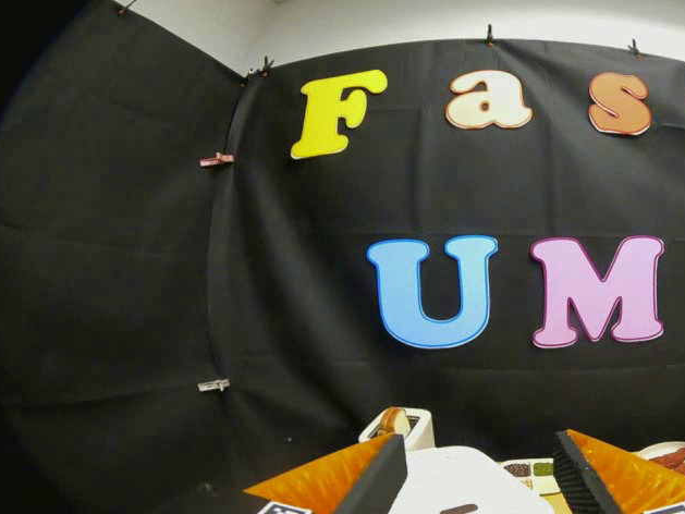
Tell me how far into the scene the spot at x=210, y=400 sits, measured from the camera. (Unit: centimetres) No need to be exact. Approximately 91 centimetres.
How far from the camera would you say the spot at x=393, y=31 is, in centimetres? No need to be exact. About 98 centimetres from the camera.
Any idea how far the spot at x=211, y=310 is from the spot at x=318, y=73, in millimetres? Somewhere around 883 millimetres.
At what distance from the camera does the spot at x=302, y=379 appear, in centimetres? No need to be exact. Maybe 92 centimetres.
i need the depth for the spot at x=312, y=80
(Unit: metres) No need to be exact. I'd estimate 1.03 metres.
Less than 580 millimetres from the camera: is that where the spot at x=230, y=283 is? no
